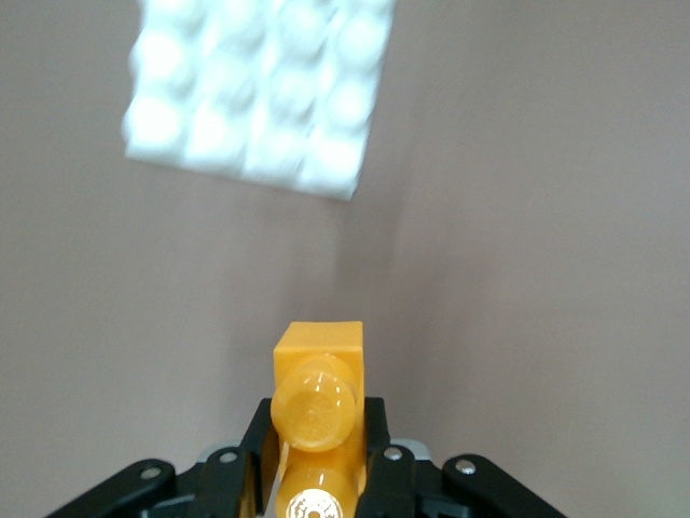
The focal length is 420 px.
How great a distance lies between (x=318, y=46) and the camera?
0.720 ft

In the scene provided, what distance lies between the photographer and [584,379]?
11.82 inches

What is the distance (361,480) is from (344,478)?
0.010 meters

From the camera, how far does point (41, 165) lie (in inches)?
8.84

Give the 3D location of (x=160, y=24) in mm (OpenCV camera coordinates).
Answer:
(-94, -119, 206)

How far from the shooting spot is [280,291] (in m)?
0.256

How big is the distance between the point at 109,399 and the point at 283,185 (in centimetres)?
16.8

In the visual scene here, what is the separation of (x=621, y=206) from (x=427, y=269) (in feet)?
0.462

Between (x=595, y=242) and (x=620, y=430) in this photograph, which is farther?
(x=620, y=430)

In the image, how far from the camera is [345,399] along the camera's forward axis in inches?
4.93

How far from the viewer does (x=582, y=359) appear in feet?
0.974

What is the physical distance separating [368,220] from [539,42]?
150 millimetres

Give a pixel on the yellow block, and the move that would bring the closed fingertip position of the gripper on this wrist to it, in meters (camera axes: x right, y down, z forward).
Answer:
[315, 382], offset (0.000, -0.027, -0.039)

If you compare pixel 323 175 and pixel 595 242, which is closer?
pixel 323 175

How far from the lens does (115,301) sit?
0.243 m

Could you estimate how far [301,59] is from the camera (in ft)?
0.721

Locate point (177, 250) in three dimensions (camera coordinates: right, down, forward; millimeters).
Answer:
(-100, -7, 243)

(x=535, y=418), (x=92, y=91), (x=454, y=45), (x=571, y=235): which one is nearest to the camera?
(x=92, y=91)
